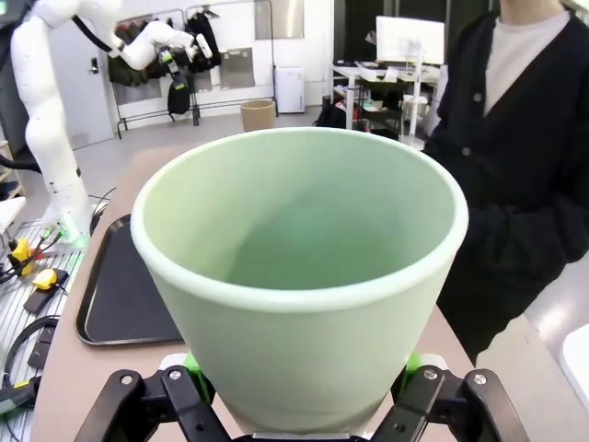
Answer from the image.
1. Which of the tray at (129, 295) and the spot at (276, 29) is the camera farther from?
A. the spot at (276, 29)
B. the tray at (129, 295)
A
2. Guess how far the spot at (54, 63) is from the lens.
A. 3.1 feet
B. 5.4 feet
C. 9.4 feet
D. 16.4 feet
C
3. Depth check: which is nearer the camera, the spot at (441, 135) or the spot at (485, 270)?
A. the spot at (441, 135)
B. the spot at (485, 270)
B
